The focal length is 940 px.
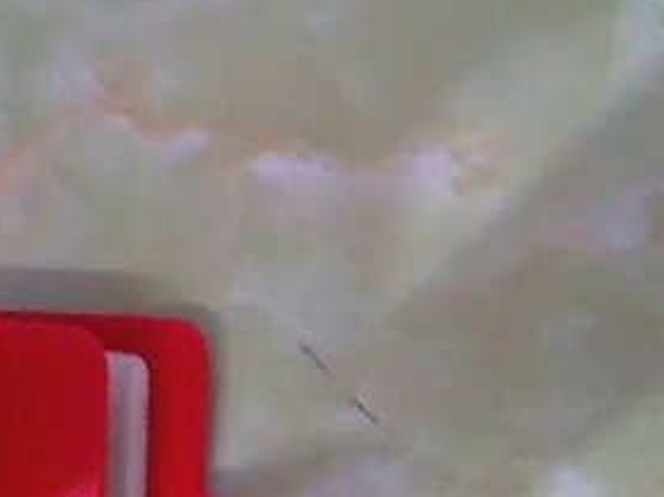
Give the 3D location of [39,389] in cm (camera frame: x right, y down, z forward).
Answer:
(-5.0, 2.4, 15.6)

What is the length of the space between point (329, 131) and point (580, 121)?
1.55 inches

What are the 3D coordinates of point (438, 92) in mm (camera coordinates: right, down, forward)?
(16, -24, 154)

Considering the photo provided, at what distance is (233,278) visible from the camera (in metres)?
0.162

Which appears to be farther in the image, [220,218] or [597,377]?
[220,218]

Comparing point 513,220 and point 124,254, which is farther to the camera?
point 124,254

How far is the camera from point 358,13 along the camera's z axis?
0.159 metres

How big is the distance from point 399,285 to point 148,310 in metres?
0.046

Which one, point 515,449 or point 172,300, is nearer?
point 515,449

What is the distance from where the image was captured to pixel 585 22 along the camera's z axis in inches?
5.80

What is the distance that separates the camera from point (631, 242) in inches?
5.60

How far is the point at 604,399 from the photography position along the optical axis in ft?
0.463

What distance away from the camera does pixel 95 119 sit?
174 millimetres

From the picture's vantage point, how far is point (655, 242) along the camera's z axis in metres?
0.141

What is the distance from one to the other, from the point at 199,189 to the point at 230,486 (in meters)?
0.052

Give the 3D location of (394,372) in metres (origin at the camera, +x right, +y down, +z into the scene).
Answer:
(0.010, 0.020, 0.152)

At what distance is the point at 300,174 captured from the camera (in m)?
0.160

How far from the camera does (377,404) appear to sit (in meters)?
0.152

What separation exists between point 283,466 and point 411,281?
38 mm

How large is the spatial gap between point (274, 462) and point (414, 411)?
0.026 m

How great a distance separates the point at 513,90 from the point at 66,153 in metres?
0.082
